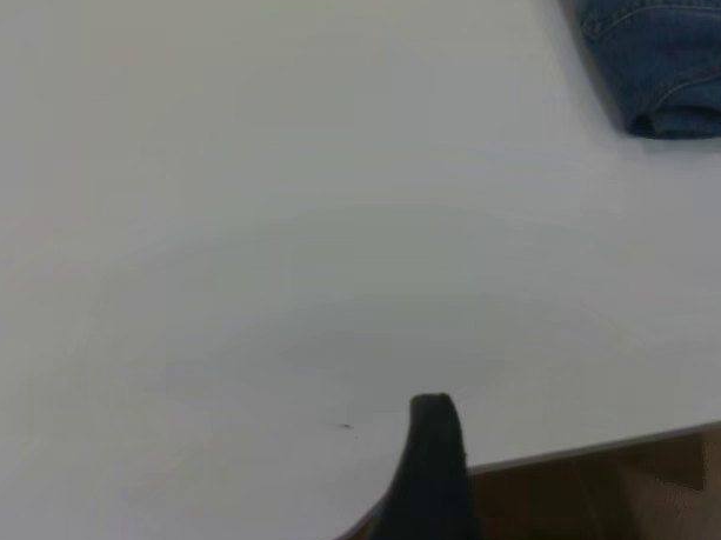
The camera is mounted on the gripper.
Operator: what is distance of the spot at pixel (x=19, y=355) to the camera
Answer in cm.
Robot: 42.7 cm.
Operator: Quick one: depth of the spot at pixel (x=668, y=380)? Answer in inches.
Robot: 15.6 in.
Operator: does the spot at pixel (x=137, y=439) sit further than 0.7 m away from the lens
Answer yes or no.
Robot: No.
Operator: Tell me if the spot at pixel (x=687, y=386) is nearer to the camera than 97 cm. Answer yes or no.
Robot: Yes.
